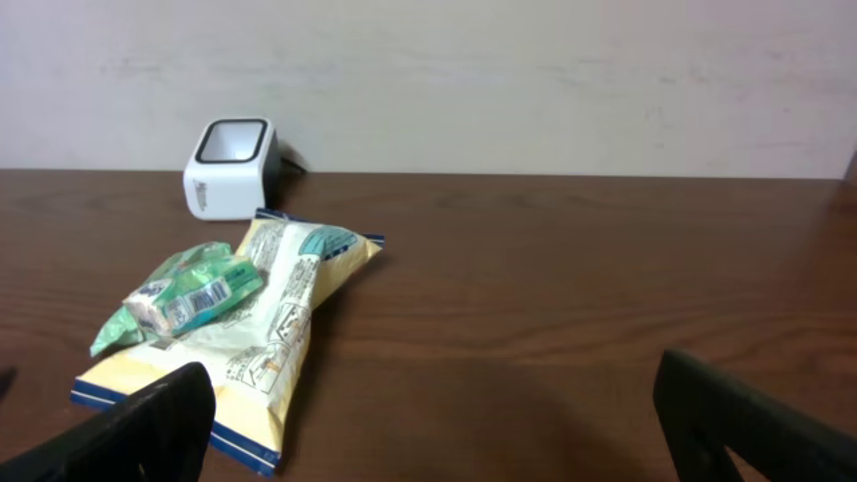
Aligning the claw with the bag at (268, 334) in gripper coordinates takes 10.0 cm left and 9.8 cm down.
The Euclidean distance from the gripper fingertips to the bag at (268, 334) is 20.7 cm.
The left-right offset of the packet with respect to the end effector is 15.8 cm left.
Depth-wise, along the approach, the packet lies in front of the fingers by 17.2 cm.
